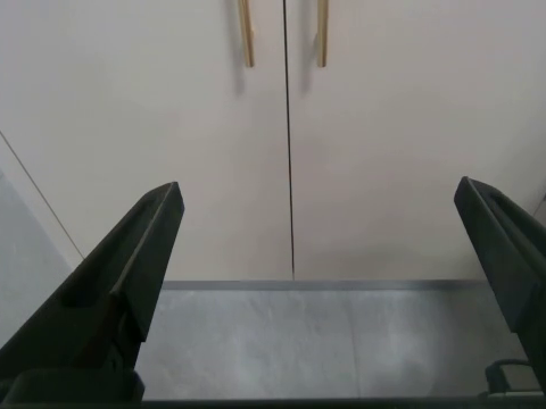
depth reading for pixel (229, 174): 55 cm.
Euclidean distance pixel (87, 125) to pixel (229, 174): 20 cm.
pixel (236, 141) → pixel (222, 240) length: 22 cm.
